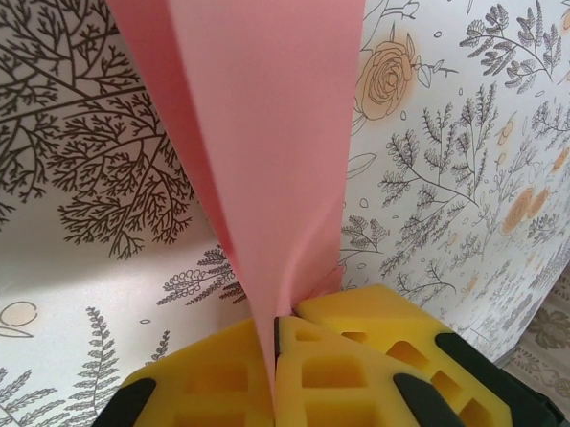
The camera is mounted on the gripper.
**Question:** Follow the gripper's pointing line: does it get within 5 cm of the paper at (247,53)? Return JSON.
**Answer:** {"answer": false}

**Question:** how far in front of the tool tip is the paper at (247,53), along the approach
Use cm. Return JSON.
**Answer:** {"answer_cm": 1.8}

